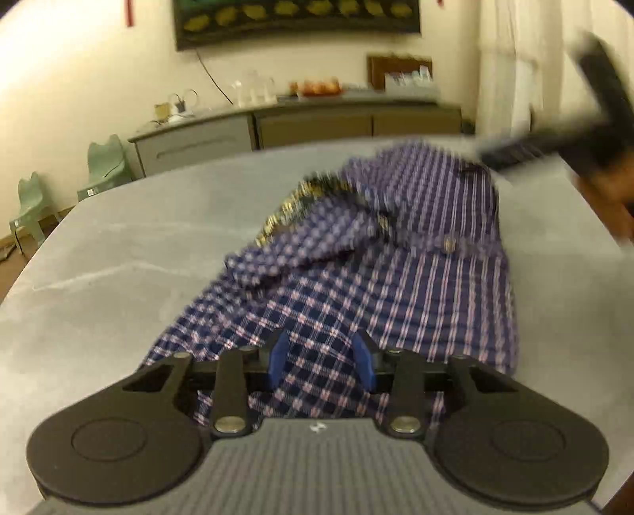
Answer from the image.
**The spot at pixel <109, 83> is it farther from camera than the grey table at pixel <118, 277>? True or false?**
true

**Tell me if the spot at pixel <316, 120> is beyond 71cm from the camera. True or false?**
true

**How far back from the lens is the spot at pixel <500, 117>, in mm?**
1447mm

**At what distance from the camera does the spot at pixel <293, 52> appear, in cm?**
134.8cm

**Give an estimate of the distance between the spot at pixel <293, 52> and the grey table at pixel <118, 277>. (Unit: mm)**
1621mm

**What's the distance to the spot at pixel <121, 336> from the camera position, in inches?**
8.7in

